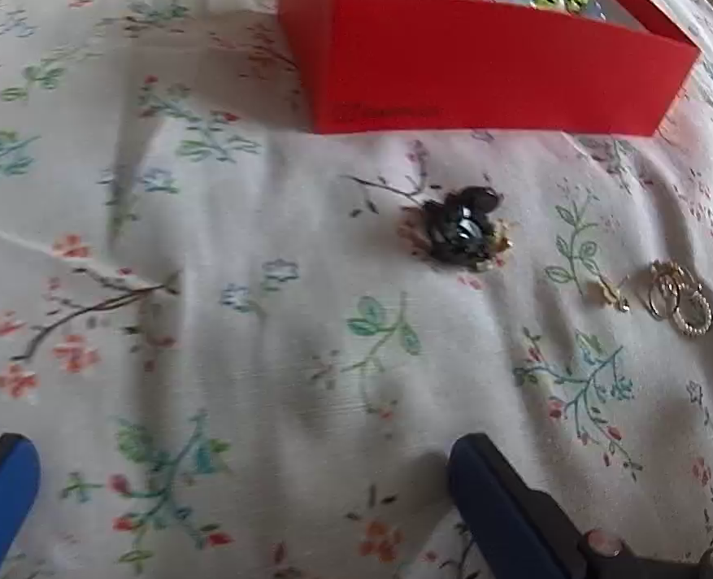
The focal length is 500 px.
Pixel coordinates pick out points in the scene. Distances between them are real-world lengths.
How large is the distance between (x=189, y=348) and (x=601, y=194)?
16.2 cm

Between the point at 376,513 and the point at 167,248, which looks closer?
the point at 376,513

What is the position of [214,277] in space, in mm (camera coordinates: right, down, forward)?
(-38, -3, 132)

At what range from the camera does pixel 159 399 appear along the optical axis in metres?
0.114

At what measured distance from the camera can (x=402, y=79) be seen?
15.9 centimetres

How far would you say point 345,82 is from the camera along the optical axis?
0.154 m

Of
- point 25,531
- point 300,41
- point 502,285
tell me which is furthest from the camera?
point 300,41

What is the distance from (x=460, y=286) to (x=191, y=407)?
0.084 m

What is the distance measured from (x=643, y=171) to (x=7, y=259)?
0.247 m

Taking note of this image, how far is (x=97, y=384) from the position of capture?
111 mm

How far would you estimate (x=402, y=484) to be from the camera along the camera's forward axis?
4.48 inches

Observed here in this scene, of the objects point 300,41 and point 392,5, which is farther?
point 300,41

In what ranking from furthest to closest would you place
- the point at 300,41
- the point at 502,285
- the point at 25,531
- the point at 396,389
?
the point at 300,41 → the point at 502,285 → the point at 396,389 → the point at 25,531

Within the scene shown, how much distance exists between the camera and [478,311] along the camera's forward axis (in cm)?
14.6

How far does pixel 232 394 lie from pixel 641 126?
218 millimetres

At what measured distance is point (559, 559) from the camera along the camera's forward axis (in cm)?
7.0

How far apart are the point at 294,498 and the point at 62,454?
57 mm

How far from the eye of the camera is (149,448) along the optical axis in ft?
0.352

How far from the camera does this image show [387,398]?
0.125m

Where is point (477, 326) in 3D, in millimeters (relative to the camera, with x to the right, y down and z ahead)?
(36, 10, 143)

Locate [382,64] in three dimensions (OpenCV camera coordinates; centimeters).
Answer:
(1.1, -7.2, 15.1)

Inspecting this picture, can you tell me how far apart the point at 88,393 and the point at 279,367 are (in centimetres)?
4.9

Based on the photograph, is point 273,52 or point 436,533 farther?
point 273,52
